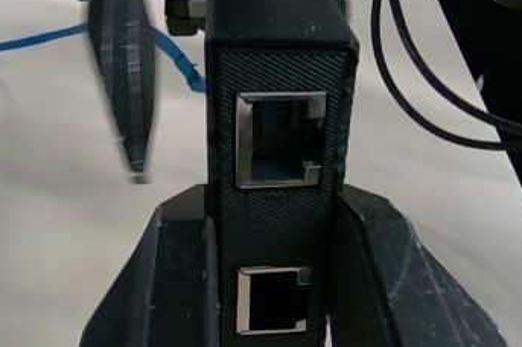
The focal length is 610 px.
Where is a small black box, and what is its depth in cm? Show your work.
Position in the image: (277, 95)
Opposite edges: (209, 159), (344, 159)
Span in pixels = 344 - 209 = 135 px
Actual span ≈ 1.9 cm
Depth = focal length × actual span / span in pixels = 610 × 1.9 / 135 = 8.6 cm
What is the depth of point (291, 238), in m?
0.086
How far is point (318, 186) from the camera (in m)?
0.084
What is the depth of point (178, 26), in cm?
18.3
